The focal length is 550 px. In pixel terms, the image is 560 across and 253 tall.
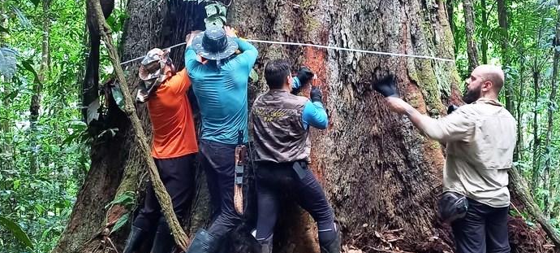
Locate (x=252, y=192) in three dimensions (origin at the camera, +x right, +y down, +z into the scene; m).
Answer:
(-0.23, 0.55, 4.61)

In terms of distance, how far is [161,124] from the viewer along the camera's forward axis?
4.61 m

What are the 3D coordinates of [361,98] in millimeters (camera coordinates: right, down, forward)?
(737, -256, 4926)

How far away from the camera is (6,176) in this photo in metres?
7.62

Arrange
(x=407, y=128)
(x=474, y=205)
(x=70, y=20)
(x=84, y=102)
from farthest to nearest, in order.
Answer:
(x=70, y=20)
(x=84, y=102)
(x=407, y=128)
(x=474, y=205)

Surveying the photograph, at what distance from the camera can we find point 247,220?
180 inches

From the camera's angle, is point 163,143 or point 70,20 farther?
point 70,20

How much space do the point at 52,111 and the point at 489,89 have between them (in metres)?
10.0

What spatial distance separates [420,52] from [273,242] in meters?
2.21

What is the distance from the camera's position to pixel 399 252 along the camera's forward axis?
186 inches

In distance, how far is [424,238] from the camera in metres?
4.77

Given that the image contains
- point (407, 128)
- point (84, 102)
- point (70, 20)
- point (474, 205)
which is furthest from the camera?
point (70, 20)

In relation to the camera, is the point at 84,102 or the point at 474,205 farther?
the point at 84,102

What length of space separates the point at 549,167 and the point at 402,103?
19.9ft

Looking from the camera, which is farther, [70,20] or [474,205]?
[70,20]

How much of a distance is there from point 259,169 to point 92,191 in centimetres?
236

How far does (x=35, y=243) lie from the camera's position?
312 inches

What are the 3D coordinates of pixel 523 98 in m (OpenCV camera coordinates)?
(4.32, -0.50, 9.53)

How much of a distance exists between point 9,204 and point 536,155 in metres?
7.68

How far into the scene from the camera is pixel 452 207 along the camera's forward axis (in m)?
4.05

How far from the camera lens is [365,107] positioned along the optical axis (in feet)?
16.2

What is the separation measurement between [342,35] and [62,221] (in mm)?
5619

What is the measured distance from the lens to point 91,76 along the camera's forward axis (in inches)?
222
